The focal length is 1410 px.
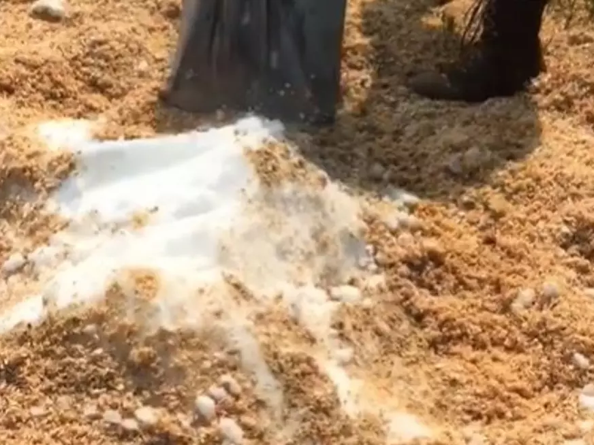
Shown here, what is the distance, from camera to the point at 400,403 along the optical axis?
2393 mm

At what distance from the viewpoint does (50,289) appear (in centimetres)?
243

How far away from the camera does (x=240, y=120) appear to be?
286 centimetres

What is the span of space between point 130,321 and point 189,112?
29.7 inches

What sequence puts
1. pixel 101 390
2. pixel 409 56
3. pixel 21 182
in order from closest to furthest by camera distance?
pixel 101 390, pixel 21 182, pixel 409 56

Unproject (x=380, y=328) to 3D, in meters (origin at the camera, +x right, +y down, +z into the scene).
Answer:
(0.15, 0.19, 2.52)

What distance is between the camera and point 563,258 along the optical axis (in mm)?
2766

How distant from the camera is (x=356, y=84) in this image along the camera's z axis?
3.19 meters

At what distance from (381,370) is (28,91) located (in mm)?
1068

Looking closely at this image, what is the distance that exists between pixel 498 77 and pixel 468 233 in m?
0.54

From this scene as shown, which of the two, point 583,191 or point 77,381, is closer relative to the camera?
point 77,381

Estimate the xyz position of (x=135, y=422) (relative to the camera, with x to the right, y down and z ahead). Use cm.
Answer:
(-26, 32, 225)

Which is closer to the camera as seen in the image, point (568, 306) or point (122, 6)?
point (568, 306)

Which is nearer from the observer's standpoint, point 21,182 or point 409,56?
point 21,182

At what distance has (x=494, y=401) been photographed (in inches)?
95.5

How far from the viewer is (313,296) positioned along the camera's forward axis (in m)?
2.52

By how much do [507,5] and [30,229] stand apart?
1147 mm

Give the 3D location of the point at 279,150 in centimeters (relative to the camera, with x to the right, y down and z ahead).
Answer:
(-3, -14, 273)

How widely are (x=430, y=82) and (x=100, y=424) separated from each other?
4.31ft

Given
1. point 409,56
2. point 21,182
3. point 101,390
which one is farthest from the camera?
point 409,56

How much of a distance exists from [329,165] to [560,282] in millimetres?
522

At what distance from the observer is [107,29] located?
3253mm

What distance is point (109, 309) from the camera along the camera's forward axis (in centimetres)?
234
